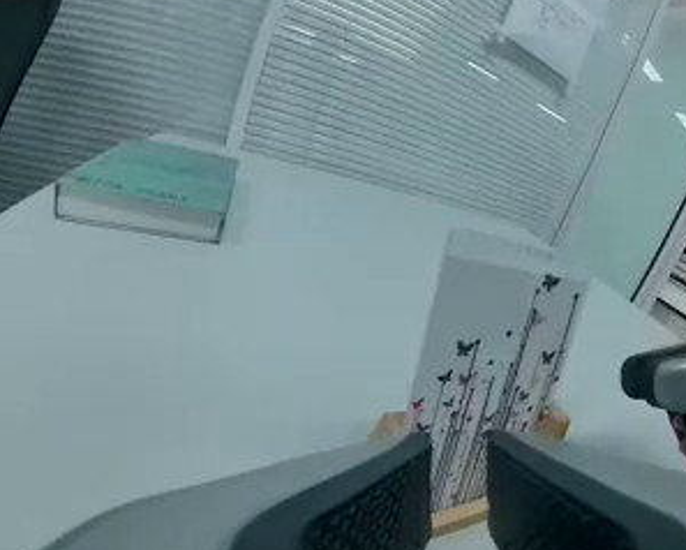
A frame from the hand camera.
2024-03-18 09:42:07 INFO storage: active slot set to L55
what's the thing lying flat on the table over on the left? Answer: a thick book
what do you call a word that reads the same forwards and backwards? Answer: it's called a palindrome.
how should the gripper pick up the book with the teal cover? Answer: grip it firmly across the spine and page edges so the cover doesn't flop open.
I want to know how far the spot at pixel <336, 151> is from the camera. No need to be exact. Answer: 87 cm
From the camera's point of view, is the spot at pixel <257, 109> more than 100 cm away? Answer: no
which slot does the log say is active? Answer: the active slot is L55.
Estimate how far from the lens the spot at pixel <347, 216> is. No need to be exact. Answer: 59 cm
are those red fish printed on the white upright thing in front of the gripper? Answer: no, the print on it is mostly dark butterflies and thin stems.
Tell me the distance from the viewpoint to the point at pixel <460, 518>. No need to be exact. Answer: 15 cm
